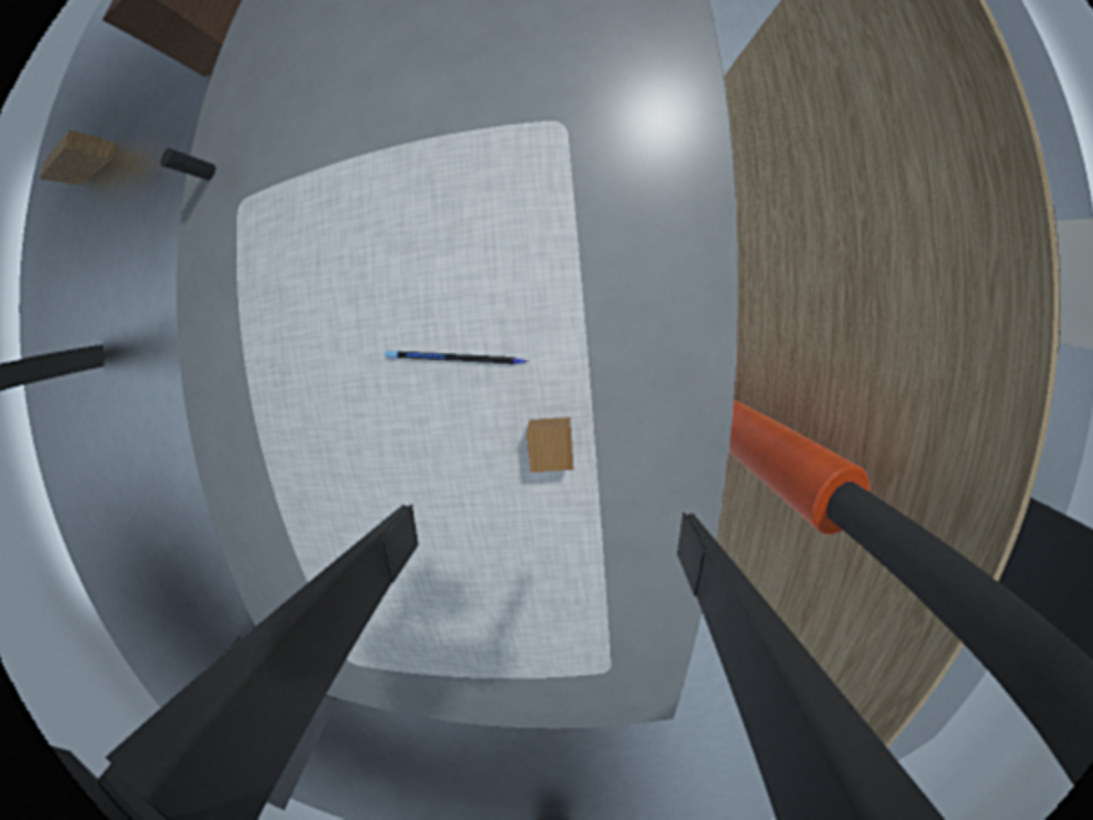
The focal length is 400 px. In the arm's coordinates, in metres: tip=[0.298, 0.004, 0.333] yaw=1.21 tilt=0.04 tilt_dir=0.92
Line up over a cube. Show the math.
Cube: pixel (551, 444)
Spot straight below the gripper: (554, 395)
Error right in the image ~ -0.003 m
Error up in the image ~ -0.034 m
Image right, in the arm's axes = (cos(yaw), sin(yaw)) = (cos(1.21), sin(1.21)) = (0.353, 0.936)
Image up, in the arm's axes = (-sin(yaw), cos(yaw)) = (-0.936, 0.353)
Move = error right * image right + error up * image up = -0.003 * (0.353, 0.936) + (-0.034) * (-0.936, 0.353) = (0.031, -0.015) m
New position = tip + move = (0.298, 0.004) + (0.031, -0.015) = (0.329, -0.011) m
Length of the move = sqrt(0.031**2 + (-0.015)**2) = 0.034 m
Lined up before the move (within 0.02 m)? 0.034 >= 0.02, so no
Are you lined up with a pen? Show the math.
Pen: pixel (453, 357)
Spot straight below the gripper: (554, 395)
Error right in the image ~ -0.093 m
Error up in the image ~ 0.036 m
Image right, in the arm's axes = (cos(yaw), sin(yaw)) = (cos(1.21), sin(1.21)) = (0.353, 0.936)
Image up, in the arm's axes = (-sin(yaw), cos(yaw)) = (-0.936, 0.353)
Move = error right * image right + error up * image up = -0.093 * (0.353, 0.936) + 0.036 * (-0.936, 0.353) = (-0.067, -0.074) m
New position = tip + move = (0.298, 0.004) + (-0.067, -0.074) = (0.231, -0.070) m
Length of the move = sqrt((-0.067)**2 + (-0.074)**2) = 0.100 m
Lined up (within 0.02 m)? 0.100 >= 0.02, so no
